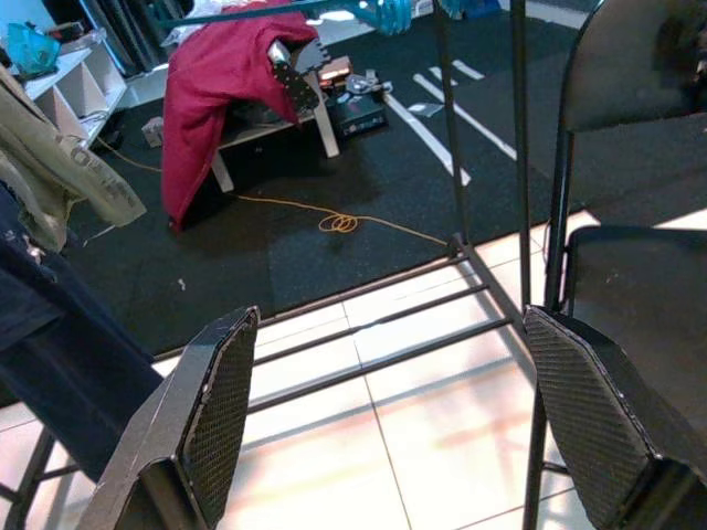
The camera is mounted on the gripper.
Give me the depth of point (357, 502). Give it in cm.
about 79.6 centimetres

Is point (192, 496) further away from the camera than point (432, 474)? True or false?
false

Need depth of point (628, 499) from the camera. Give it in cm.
about 7.3 centimetres

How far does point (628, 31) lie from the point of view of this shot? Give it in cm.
about 45.3 centimetres

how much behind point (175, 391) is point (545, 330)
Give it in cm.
about 2.4 centimetres

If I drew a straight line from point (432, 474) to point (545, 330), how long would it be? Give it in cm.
about 79.3 centimetres

